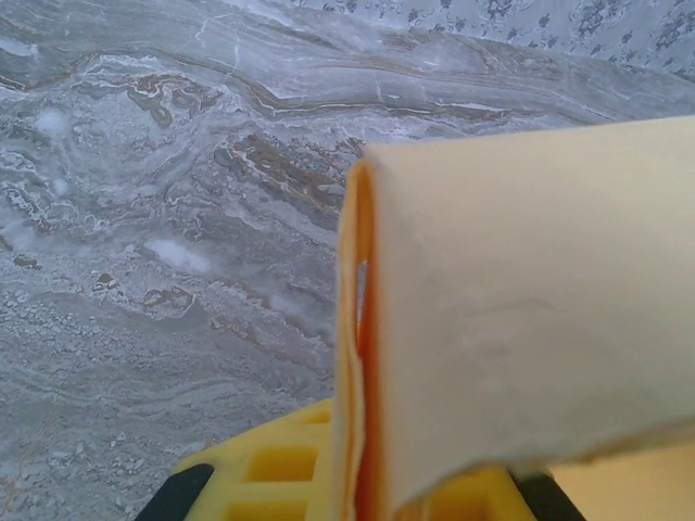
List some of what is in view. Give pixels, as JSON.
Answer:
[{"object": "paper box", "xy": [521, 315]}]

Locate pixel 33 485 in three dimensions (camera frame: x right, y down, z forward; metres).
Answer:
(-0.113, 0.079, 0.149)

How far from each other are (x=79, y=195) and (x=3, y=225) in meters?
0.034

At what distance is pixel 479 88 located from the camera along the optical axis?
0.366 m

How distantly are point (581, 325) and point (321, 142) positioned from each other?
24.6cm

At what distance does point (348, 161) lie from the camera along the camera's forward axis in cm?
27.6

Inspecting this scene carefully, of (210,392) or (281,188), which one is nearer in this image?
(210,392)

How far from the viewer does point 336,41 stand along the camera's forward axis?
348 mm

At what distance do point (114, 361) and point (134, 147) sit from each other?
12.5 cm

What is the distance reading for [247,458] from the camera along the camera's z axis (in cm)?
6.5

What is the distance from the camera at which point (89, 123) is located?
0.239 m

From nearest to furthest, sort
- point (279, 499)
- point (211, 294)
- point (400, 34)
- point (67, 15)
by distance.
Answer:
1. point (279, 499)
2. point (211, 294)
3. point (67, 15)
4. point (400, 34)

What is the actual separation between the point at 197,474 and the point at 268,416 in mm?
127

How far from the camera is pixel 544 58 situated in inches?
16.93

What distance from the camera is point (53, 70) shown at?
25.3cm

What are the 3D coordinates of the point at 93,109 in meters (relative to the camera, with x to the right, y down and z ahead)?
(-0.151, -0.089, 0.245)

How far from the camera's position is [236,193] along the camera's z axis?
0.239m

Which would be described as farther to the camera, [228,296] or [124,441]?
[228,296]
